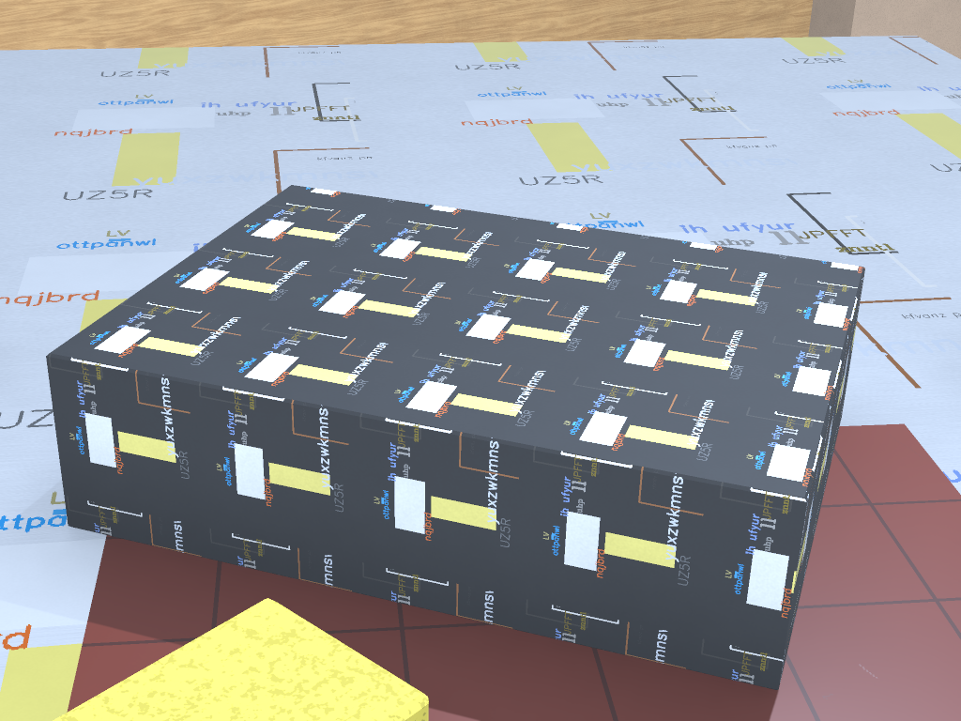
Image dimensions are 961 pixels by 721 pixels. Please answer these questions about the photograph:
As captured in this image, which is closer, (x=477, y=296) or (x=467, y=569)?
(x=467, y=569)

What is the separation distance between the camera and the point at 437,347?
42.3 centimetres

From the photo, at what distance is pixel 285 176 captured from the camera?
0.750 m

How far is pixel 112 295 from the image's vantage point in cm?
60.3

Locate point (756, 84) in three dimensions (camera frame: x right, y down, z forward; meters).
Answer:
(0.188, -0.188, 0.942)

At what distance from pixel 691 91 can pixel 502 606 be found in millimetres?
597

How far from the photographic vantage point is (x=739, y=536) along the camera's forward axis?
0.360m

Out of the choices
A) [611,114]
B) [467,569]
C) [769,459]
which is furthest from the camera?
[611,114]

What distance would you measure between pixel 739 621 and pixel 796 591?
0.021 m

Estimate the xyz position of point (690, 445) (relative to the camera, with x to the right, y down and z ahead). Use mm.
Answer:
(57, 23, 373)

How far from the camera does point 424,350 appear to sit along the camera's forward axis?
1.381 feet

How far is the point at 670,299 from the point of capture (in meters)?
0.459

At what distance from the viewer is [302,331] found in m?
0.431

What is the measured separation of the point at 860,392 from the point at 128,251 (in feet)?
1.110

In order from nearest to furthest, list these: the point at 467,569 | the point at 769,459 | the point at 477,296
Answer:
1. the point at 769,459
2. the point at 467,569
3. the point at 477,296

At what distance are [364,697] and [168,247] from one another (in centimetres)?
38.1

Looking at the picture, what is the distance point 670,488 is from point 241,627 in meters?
0.115

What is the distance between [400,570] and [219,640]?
0.259 feet

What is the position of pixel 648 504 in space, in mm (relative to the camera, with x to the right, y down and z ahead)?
(45, 38, 366)

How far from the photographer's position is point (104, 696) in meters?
0.316

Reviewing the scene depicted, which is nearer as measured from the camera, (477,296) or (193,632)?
(193,632)

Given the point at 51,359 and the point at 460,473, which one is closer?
the point at 460,473

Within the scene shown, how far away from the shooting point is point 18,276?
2.032ft
